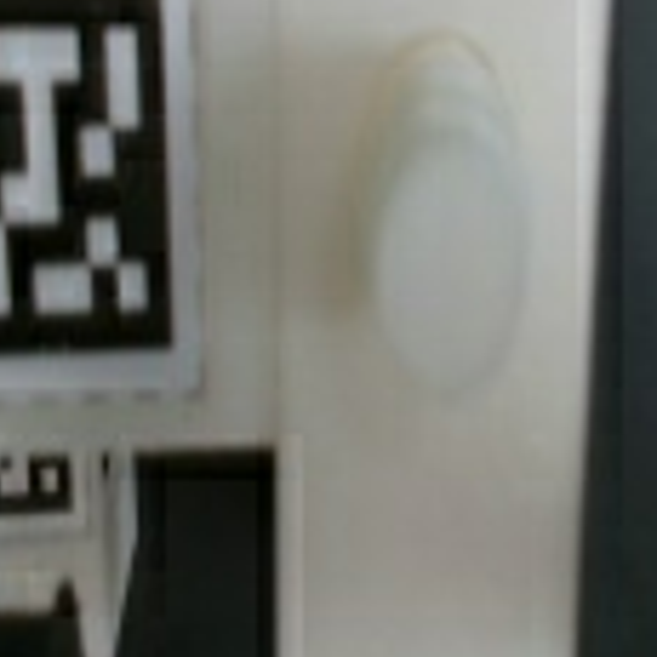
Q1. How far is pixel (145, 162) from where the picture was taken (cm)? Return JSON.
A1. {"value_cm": 8.5}

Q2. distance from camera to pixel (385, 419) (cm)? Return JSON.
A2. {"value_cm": 8.8}

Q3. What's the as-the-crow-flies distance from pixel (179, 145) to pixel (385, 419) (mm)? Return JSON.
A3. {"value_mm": 24}

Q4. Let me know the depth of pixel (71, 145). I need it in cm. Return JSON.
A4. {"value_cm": 8.5}

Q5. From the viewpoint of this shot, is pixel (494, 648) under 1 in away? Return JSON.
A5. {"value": false}

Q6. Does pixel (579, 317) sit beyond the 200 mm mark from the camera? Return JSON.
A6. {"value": false}

